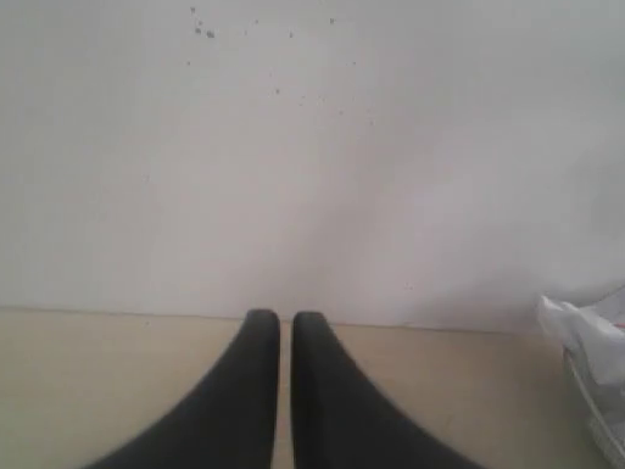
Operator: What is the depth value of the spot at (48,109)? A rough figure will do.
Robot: The depth of the spot at (48,109) is 47 centimetres.
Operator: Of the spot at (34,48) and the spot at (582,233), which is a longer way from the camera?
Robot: Between the spot at (34,48) and the spot at (582,233), the one lying at greater depth is the spot at (582,233).
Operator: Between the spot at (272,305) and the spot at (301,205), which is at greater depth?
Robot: In this photo, of the spot at (272,305) and the spot at (301,205), the more distant one is the spot at (272,305).
